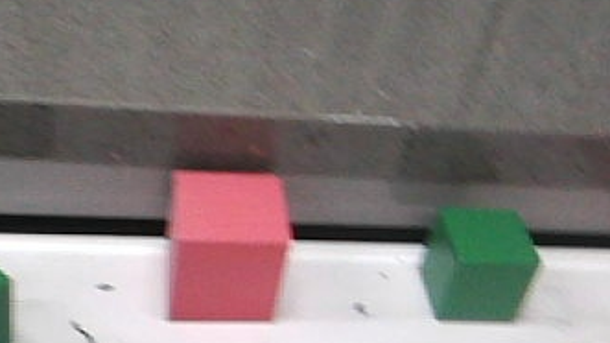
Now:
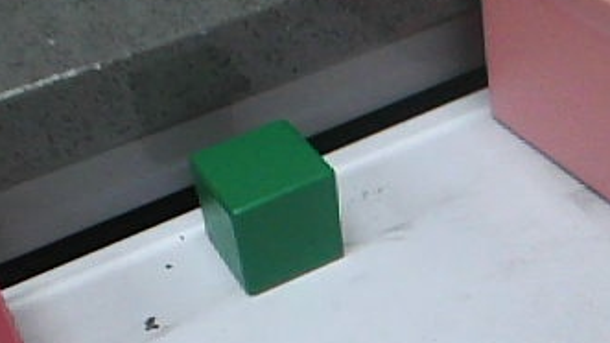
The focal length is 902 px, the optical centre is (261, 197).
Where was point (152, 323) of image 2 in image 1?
[360, 308]
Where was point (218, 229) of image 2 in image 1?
[436, 266]
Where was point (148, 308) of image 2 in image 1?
[360, 297]
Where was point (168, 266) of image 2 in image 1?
[383, 275]
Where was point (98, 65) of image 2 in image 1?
[412, 123]
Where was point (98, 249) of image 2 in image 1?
[341, 244]
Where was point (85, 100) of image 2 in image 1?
[388, 142]
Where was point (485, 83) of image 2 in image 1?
out of view
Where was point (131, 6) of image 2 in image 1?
[441, 90]
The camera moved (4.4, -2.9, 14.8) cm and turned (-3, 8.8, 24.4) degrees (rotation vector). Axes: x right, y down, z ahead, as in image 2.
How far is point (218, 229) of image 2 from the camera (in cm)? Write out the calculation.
In image 1: (436, 266)
Lens distortion: small
Without the rotation = (436, 266) rotated by (3, -8.8, -24.4) degrees = (302, 171)
Parallax in x = 302 - 218 = 84 px
Pixels from centre = 302 - 261 = 41 px
Depth = (focal length * move right - pixels from centre * move ahead) / parallax = (902 * 4.4 - 41 * 14.8) / 84 = (3968.8 - 606.8) / 84 = 3362 / 84 = 40.0 cm
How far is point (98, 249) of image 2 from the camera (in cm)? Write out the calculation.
In image 1: (341, 244)
Lens distortion: small
Without the rotation = (341, 244) rotated by (3, -8.8, -24.4) degrees = (209, 190)
Parallax in x = 209 - 98 = 111 px
Pixels from centre = 209 - 261 = -52 px
Depth = (focal length * move right - pixels from centre * move ahead) / parallax = (902 * 4.4 - (-52) * 14.8) / 111 = (3968.8 - (-769.6)) / 111 = 4738.4 / 111 = 42.7 cm
